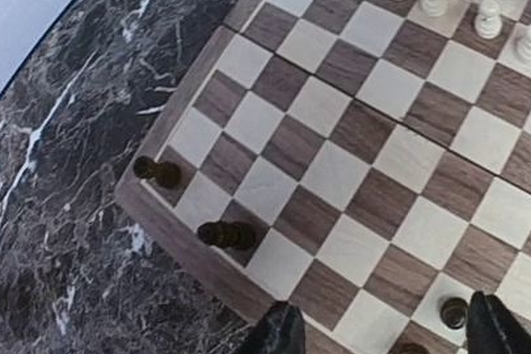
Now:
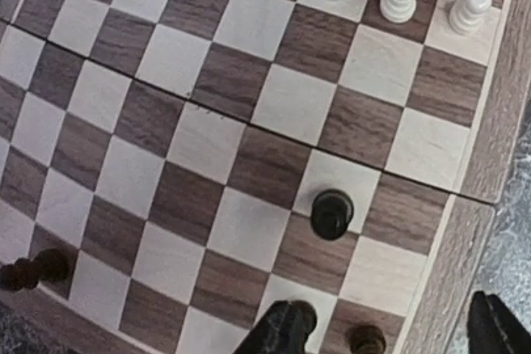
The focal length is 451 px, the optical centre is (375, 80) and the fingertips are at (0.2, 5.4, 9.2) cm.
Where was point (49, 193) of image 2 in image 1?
[253, 176]
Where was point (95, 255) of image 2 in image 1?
[284, 233]
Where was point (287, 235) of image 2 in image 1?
[462, 242]
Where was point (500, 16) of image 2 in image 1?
out of view
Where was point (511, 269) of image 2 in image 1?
out of view
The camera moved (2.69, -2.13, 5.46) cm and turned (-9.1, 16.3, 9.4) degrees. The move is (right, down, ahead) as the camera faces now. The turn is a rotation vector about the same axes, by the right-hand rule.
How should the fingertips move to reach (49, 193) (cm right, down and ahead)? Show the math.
Match in image 1: (253, 176)
Lens distortion: too large to triangulate
Depth by eye ≈ 17.7 cm
Right of the camera ≈ -16.1 cm
Down from the camera ≈ 5.6 cm
Offset = (right, down, depth) - fingertips = (-16.1, 5.6, 17.7) - (0.2, 5.4, 9.2) = (-16.3, 0.2, 8.5) cm
Between the fingers? no
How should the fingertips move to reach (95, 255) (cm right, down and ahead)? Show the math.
Match in image 1: (284, 233)
Lens distortion: too large to triangulate
Depth by eye ≈ 17.3 cm
Right of the camera ≈ -13.2 cm
Down from the camera ≈ 8.2 cm
Offset = (right, down, depth) - fingertips = (-13.2, 8.2, 17.3) - (0.2, 5.4, 9.2) = (-13.4, 2.8, 8.1) cm
Between the fingers? no
